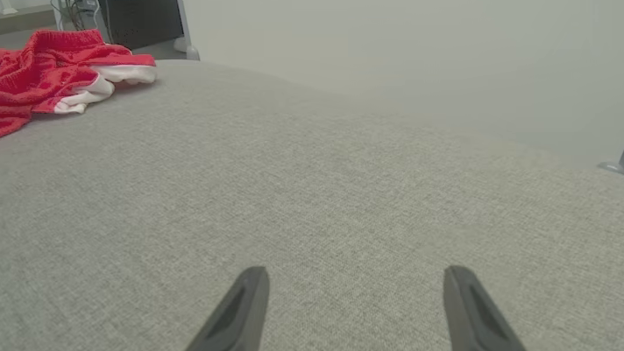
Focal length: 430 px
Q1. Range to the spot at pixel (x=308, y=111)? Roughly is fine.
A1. 38 cm

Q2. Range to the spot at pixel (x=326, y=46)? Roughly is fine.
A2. 85 cm

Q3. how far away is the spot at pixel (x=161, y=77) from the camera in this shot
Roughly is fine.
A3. 49 cm

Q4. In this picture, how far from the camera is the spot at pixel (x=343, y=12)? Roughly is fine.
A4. 80 cm

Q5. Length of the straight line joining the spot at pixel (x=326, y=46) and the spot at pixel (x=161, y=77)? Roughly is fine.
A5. 43 cm

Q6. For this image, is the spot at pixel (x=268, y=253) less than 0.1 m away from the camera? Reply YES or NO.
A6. NO

